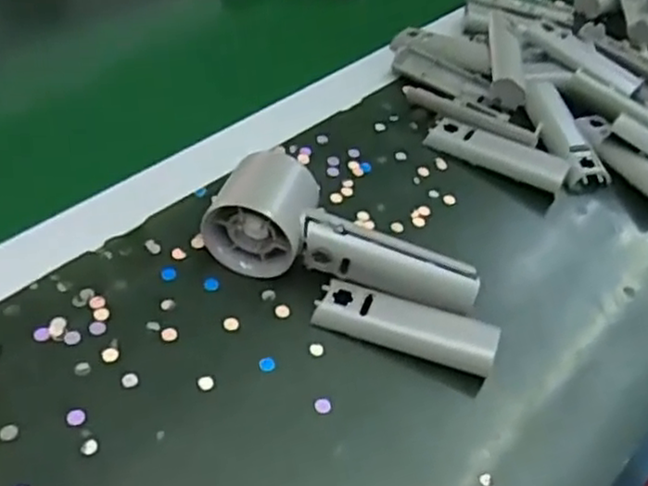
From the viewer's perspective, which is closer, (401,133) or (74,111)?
(401,133)

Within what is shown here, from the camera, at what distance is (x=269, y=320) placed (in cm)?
40.9

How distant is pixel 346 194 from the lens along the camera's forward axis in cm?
49.2

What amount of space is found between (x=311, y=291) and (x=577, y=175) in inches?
9.25

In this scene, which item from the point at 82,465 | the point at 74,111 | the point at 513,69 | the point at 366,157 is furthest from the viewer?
the point at 74,111

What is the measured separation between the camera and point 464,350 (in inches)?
15.20

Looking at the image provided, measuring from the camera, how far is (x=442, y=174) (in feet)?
1.70

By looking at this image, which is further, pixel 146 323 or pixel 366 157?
pixel 366 157

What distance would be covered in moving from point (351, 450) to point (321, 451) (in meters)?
0.02

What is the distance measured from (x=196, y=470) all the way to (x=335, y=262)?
138 millimetres

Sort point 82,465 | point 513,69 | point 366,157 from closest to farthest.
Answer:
point 82,465, point 366,157, point 513,69

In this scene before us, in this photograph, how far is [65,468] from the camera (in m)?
0.34

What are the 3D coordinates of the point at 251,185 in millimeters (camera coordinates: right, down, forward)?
(-41, -33, 400)

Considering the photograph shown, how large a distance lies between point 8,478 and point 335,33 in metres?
0.69

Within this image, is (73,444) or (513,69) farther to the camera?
(513,69)

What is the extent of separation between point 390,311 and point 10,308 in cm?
21.4

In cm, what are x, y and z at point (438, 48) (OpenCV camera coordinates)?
(9.9, -16.7, 60.5)

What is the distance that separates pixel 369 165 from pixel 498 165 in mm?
97

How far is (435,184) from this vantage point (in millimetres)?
509

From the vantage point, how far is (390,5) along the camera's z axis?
34.34 inches

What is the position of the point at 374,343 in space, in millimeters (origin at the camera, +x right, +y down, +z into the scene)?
(29, 58, 404)

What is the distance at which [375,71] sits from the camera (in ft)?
1.97

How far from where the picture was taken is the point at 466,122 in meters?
0.55
